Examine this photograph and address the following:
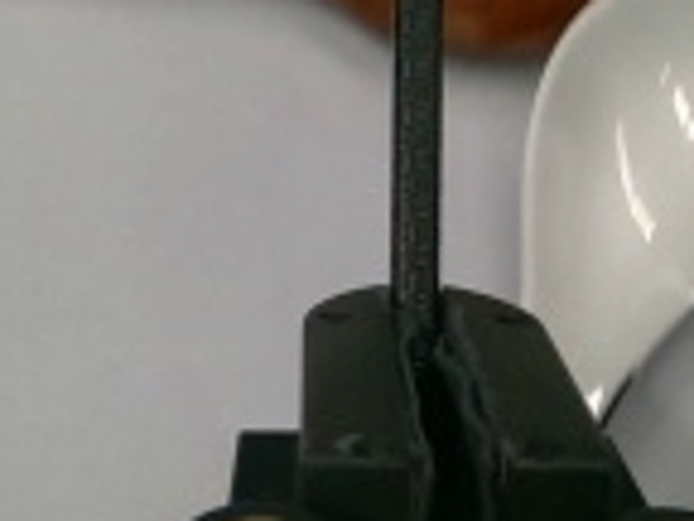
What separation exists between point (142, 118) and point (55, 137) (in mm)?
17

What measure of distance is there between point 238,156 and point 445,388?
4.37 inches

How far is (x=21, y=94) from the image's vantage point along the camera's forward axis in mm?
206

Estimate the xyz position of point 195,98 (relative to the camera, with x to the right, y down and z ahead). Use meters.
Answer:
(-0.029, -0.031, 0.200)

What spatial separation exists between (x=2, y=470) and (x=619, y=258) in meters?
0.10

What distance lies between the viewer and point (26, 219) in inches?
7.57

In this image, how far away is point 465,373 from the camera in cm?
8.7

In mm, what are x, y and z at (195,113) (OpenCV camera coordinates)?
(-29, -28, 198)

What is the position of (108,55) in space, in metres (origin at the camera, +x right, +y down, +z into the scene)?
(-0.048, -0.041, 0.208)

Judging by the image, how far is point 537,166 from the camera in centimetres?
17.0

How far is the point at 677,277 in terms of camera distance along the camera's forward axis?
15.9cm

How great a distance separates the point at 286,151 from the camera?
0.627 feet

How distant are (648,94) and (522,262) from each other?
0.03 m

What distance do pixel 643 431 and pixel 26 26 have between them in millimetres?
144

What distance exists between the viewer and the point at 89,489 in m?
0.17

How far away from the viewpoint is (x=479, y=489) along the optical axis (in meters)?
0.07

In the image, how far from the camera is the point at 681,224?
6.37 inches

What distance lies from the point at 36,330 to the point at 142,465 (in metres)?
0.03
